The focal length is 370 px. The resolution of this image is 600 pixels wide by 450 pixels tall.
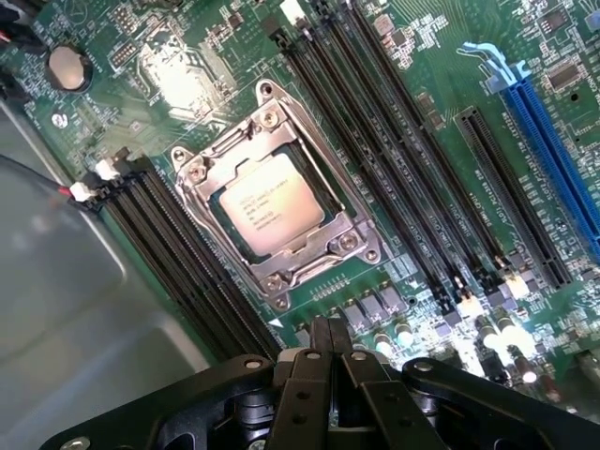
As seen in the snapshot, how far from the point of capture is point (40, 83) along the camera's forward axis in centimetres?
19.4

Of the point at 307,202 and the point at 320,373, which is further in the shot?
the point at 307,202

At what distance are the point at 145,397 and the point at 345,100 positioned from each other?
5.43 inches

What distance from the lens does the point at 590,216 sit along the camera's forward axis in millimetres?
153

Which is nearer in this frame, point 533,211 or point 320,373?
point 320,373

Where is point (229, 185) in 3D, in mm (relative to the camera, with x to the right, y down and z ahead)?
(-35, -22, 183)

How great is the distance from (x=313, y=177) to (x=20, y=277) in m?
0.136

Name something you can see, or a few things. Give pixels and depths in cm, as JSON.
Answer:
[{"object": "cpu", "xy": [264, 207], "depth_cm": 18.1}]

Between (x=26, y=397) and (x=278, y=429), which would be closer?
(x=278, y=429)

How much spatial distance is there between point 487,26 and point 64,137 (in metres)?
0.215

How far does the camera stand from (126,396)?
0.172 meters

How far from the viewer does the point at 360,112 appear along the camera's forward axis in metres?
0.165

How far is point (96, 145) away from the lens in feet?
0.649

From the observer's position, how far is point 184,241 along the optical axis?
0.201 m

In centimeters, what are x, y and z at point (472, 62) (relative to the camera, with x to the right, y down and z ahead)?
(7.4, -7.1, 15.5)

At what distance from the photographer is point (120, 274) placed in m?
0.204

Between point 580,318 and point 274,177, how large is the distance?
6.40 inches

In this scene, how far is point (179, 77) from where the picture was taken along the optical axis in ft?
0.588
